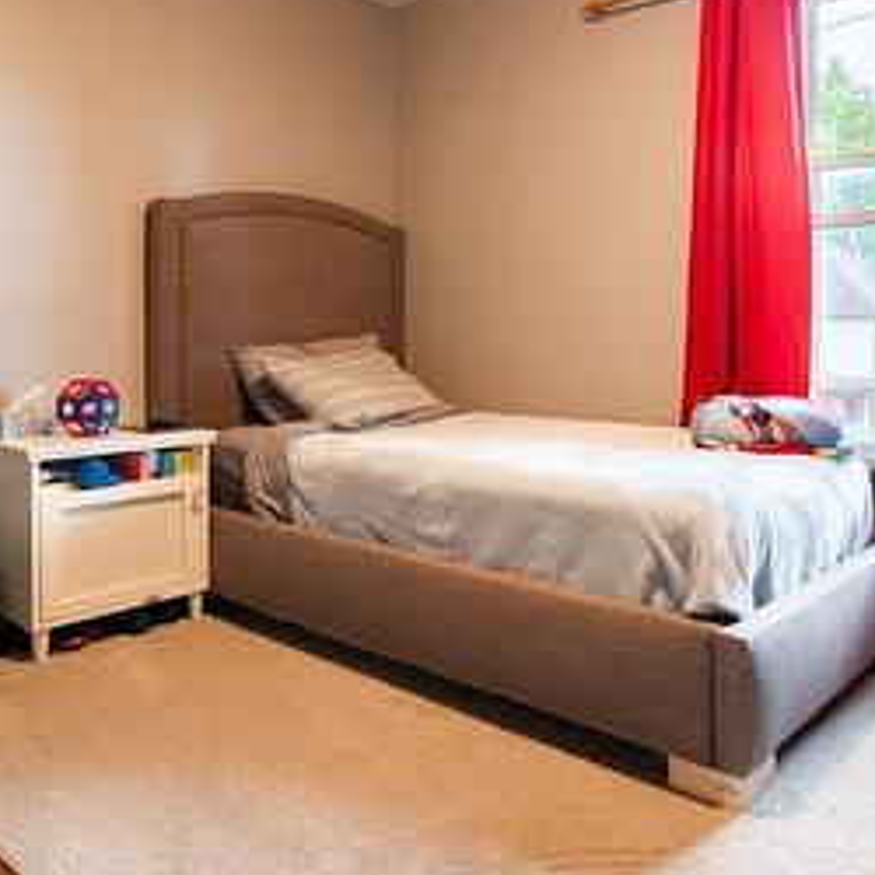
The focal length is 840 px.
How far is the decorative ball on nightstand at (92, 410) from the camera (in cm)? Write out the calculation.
Opposite edges: (54, 406), (120, 406)
Actual span ~ 20.3 cm
Span in pixels = 120 - 54 = 66 px
Distance = focal length * actual span / span in pixels = 840 * 20.3 / 66 = 258.4 cm
